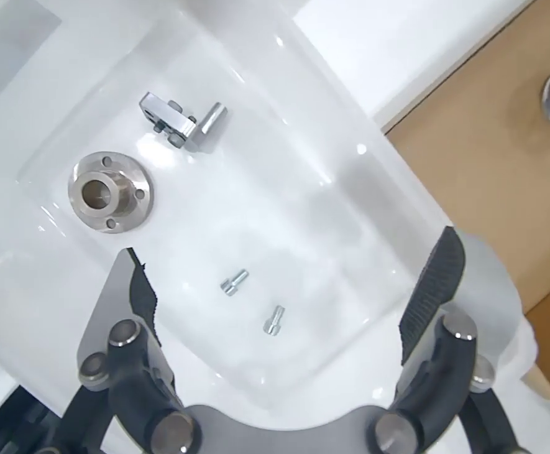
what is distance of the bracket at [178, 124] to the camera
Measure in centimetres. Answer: 19.2 centimetres
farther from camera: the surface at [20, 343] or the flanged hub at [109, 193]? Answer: the surface at [20, 343]
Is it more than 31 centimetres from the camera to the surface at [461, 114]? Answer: no
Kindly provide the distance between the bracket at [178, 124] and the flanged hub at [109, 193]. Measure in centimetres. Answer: 6.7 centimetres
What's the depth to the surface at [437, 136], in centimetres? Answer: 22.5 centimetres
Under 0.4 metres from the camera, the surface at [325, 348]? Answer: yes
